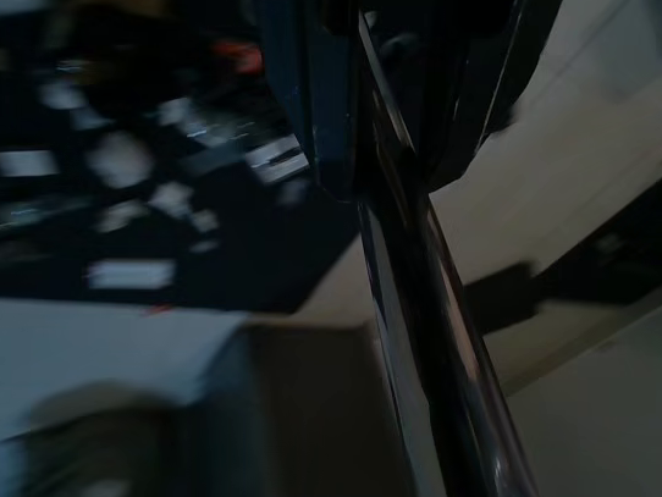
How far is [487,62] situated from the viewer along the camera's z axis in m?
0.069

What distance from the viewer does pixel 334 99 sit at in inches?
2.93

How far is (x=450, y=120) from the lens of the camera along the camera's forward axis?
0.082 metres

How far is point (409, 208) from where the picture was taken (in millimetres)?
89

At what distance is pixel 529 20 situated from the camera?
66 mm

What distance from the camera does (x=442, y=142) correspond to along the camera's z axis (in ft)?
0.288

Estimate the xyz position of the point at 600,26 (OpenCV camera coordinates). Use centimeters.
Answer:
(50.3, -41.6, 89.1)

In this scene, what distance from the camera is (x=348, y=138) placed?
0.083 metres

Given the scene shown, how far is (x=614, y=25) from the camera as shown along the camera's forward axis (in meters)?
0.894

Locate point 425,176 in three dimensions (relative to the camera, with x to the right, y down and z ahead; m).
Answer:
(0.019, -0.014, 0.096)

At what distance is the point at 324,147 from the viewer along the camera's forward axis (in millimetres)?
86
